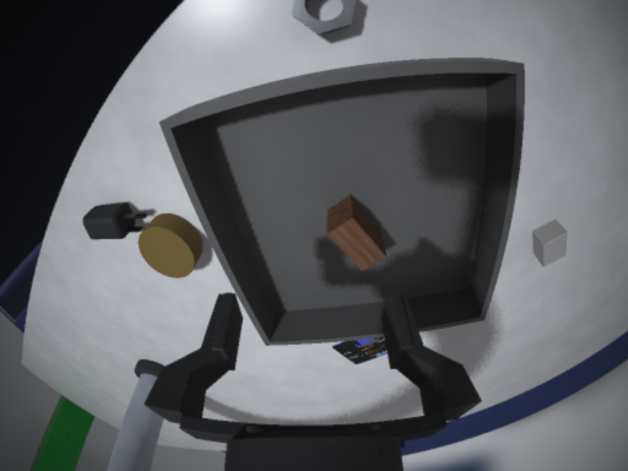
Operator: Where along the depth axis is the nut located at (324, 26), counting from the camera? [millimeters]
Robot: 125 mm
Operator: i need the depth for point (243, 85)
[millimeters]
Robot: 161 mm
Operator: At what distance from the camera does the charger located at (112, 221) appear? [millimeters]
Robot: 195 mm
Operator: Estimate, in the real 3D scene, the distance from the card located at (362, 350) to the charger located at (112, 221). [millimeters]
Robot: 289 mm
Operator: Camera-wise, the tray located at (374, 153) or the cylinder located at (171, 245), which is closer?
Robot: the tray
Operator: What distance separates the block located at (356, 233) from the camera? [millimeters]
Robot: 180 mm
